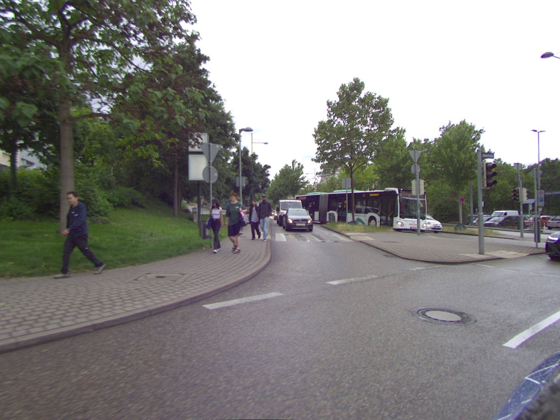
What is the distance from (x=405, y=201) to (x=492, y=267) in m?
16.2

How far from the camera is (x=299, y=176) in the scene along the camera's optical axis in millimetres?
62776

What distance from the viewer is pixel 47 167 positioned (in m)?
13.4

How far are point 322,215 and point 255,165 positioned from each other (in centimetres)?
1203

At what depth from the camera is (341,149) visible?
22.4 metres

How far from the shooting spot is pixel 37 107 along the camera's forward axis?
6.33 meters

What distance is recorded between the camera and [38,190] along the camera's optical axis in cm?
1325

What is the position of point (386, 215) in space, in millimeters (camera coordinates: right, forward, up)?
(7545, 25184, -342)

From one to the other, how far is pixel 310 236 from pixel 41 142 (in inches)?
491

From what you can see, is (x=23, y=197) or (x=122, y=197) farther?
(x=122, y=197)

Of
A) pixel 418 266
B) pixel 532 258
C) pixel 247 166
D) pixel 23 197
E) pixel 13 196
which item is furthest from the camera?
pixel 247 166

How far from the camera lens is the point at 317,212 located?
34512mm

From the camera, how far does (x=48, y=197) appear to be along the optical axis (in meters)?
12.8

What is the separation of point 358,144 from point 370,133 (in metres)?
1.26

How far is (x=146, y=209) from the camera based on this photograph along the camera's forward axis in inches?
973

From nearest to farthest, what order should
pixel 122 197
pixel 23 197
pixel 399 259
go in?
pixel 399 259, pixel 23 197, pixel 122 197

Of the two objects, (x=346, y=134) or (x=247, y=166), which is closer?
(x=346, y=134)

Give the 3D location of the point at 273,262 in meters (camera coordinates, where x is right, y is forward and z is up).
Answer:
(-0.19, 9.42, -1.36)

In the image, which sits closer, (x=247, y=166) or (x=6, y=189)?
(x=6, y=189)

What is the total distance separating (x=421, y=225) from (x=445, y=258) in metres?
14.2

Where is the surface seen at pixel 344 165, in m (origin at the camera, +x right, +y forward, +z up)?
(4.71, 25.95, 3.16)

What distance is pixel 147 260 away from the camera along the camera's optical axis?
875 cm

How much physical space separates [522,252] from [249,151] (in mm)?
30801
